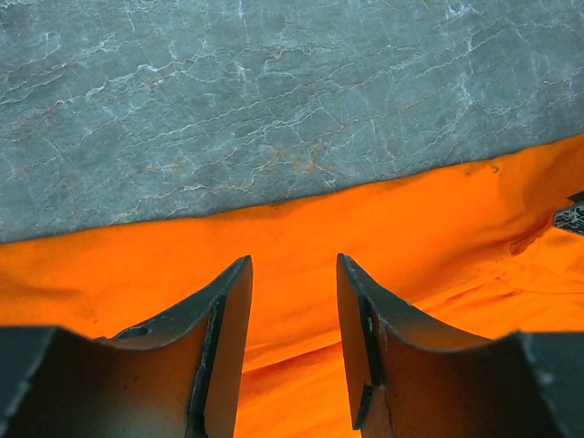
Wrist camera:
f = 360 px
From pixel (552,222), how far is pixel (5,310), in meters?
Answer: Close to 0.380 m.
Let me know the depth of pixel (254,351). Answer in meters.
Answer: Around 0.251 m.
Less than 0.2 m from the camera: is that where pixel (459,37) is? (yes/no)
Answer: no
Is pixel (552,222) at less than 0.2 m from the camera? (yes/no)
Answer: no
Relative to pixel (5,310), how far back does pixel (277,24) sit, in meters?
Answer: 0.041 m more distance.
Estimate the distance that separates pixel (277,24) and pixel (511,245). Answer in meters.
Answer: It comes to 0.254 m.
